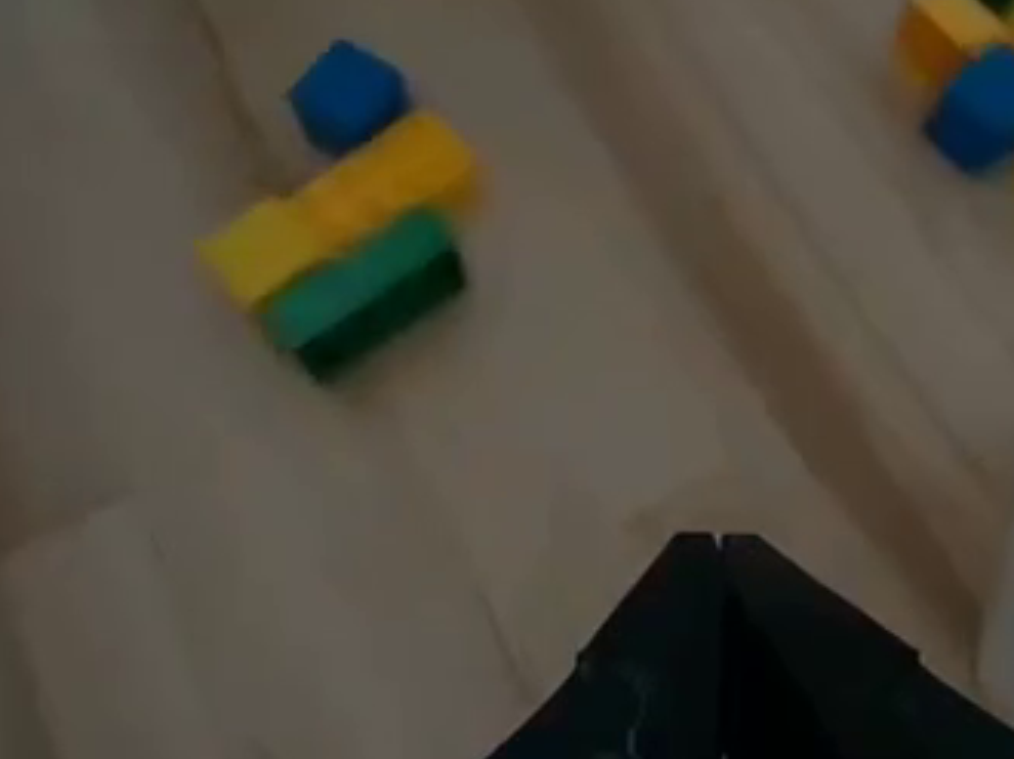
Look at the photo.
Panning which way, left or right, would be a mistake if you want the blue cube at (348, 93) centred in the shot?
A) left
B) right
B)
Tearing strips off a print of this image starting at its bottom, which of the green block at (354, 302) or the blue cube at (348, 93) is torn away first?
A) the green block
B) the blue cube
A)
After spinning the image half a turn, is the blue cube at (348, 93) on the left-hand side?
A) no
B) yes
A)
